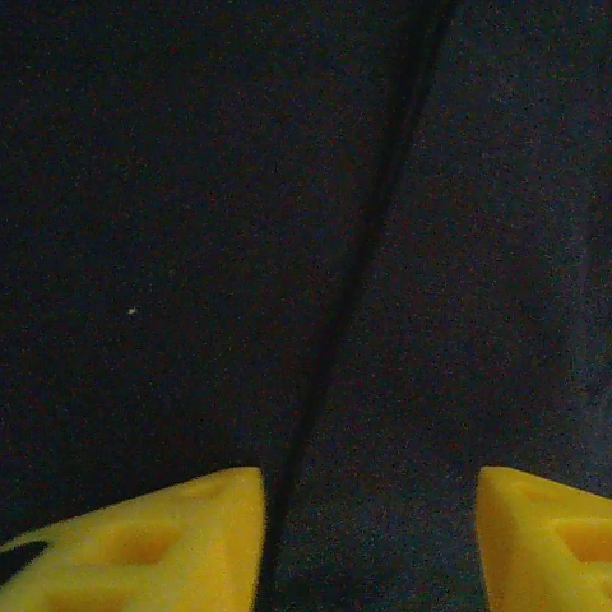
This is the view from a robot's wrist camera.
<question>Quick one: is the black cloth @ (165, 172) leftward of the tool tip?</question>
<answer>Yep.</answer>
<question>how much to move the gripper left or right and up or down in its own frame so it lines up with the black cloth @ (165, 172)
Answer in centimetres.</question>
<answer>3.3 centimetres left, 5.7 centimetres up.</answer>
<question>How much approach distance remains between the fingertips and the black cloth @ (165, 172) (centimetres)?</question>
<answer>1.2 centimetres.</answer>
